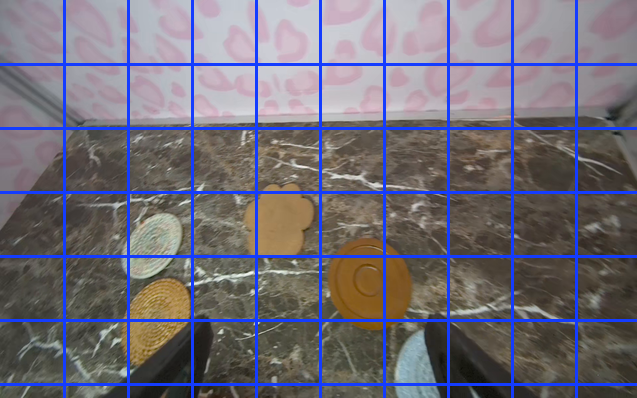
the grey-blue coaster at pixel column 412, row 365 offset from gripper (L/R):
11.2cm right
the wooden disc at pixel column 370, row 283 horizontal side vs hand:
right
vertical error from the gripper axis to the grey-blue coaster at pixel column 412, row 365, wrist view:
18.8cm down
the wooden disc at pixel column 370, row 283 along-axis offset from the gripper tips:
15.8cm
